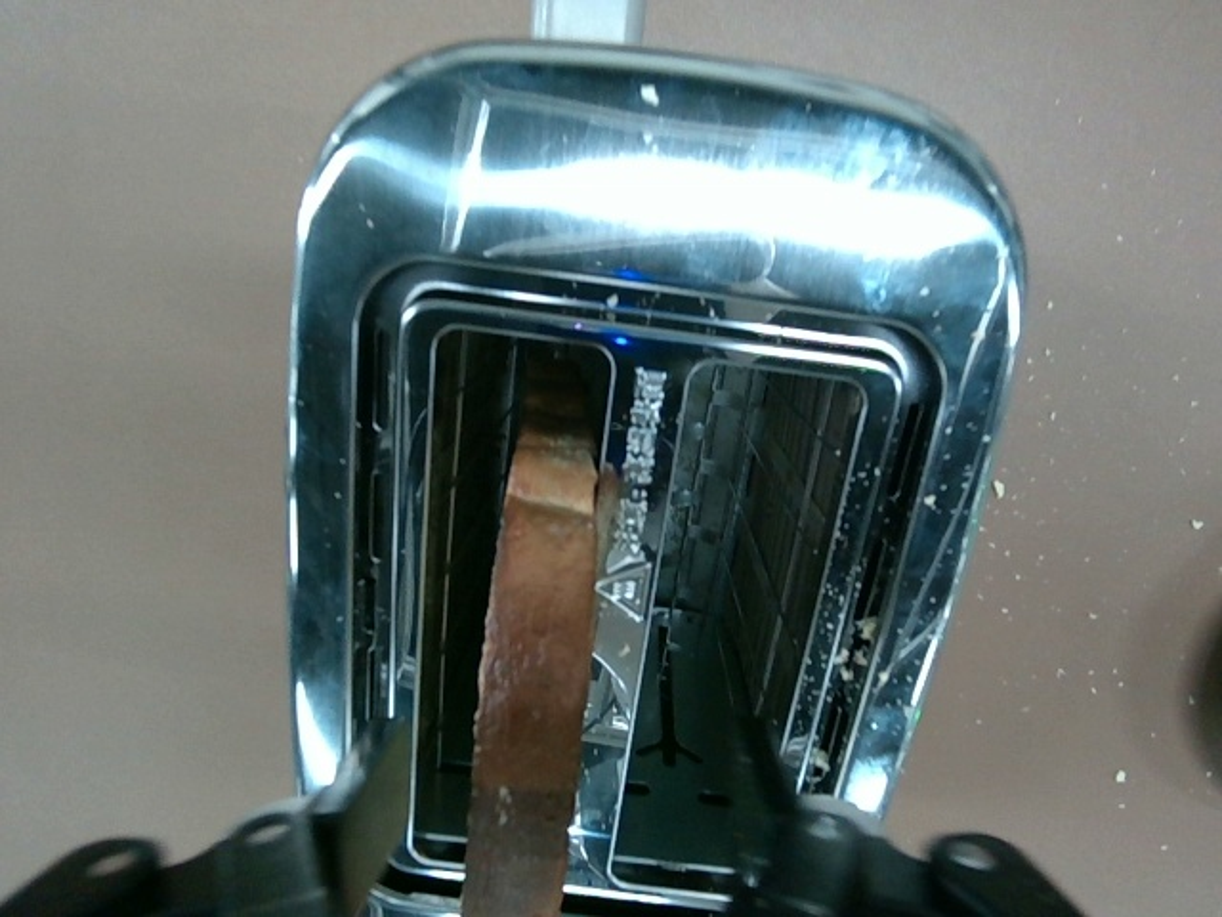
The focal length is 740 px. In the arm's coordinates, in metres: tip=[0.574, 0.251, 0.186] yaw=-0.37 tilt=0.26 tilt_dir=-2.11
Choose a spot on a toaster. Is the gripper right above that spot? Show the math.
Toaster: pixel (770, 258)
Where the gripper would land: (570, 746)
Offset right in the image ≈ 0.041 m
Offset up in the image ≈ 0.103 m
Image right, in the arm's axes = (cos(yaw), sin(yaw)) = (cos(-0.37), sin(-0.37)) = (0.932, -0.362)
Image up, in the arm's axes = (-sin(yaw), cos(yaw)) = (0.362, 0.932)
Move = offset right · image right + offset up · image up = 0.041 · (0.932, -0.362) + 0.103 · (0.362, 0.932) = (0.075, 0.081) m
Goal = tip + move = (0.574, 0.251) + (0.075, 0.081) = (0.649, 0.332) m
Length of the move = √(0.075² + 0.081²) = 0.110 m
Lined up (within 0.02 m)? 0.110 ≥ 0.02, so no
